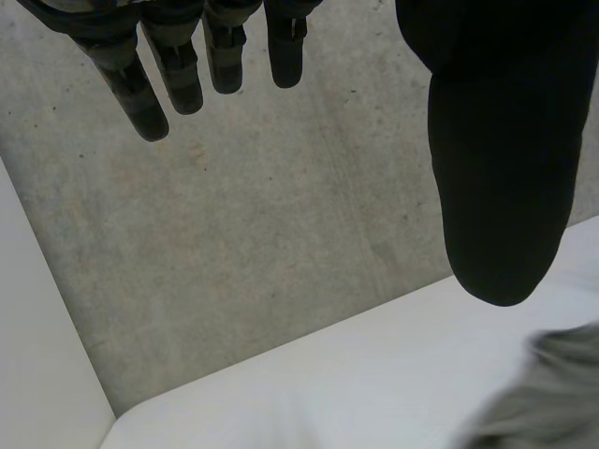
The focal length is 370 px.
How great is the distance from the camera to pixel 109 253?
67.4 centimetres

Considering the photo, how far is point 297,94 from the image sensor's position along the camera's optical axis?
0.705m

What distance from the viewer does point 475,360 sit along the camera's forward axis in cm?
47.5

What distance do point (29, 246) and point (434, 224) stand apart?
0.765m

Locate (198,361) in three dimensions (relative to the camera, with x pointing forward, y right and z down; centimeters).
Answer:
(71.1, -19.7, 26.1)

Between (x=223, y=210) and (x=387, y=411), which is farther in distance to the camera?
(x=223, y=210)

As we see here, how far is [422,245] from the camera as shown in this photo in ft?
2.510

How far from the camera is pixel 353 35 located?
0.713 m

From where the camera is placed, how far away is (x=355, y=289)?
749mm

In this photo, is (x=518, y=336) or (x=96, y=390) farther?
(x=96, y=390)

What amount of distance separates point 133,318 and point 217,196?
27.9 centimetres

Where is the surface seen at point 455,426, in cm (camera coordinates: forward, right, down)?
(38.9, 16.5, 21.2)

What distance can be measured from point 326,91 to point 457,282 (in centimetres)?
45.9

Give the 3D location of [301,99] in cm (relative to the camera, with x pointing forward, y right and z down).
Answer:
(70.8, 0.3, -24.7)

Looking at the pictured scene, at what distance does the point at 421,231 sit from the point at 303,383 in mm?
391

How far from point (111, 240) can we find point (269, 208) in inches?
11.65

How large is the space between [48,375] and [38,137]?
0.404 metres

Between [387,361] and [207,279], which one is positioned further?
[207,279]

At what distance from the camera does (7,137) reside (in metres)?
0.636

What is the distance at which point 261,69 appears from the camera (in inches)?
27.23

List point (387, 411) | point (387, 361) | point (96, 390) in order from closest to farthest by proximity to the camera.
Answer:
point (387, 411) → point (387, 361) → point (96, 390)

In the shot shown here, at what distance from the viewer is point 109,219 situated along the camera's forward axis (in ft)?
2.199

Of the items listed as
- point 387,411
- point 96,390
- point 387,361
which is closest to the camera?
point 387,411
